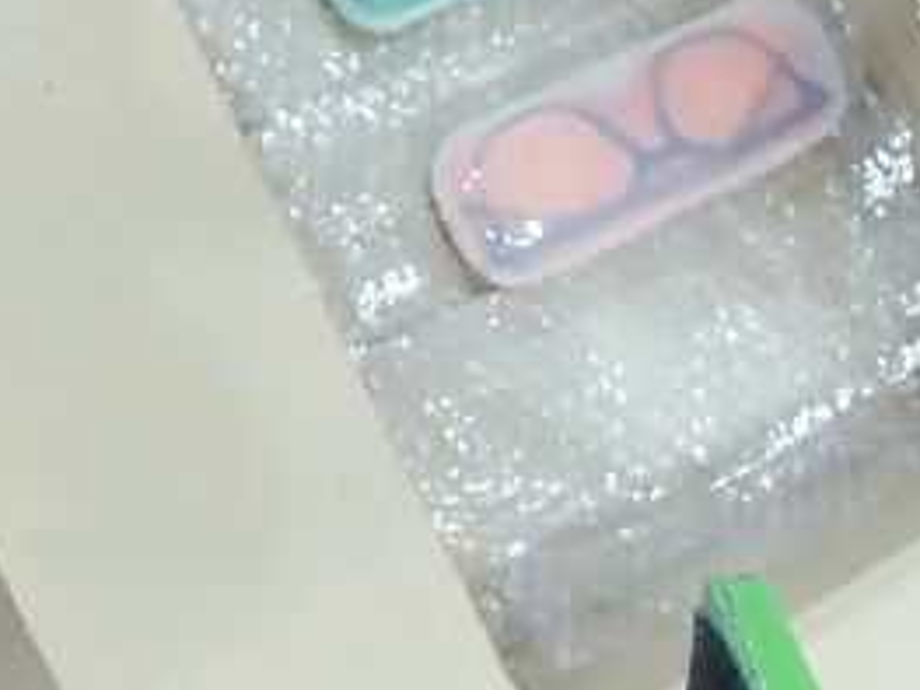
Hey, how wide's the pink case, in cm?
About 6.4 cm.
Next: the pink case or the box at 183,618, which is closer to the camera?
The box.
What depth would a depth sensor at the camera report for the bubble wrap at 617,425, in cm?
About 46.3 cm.
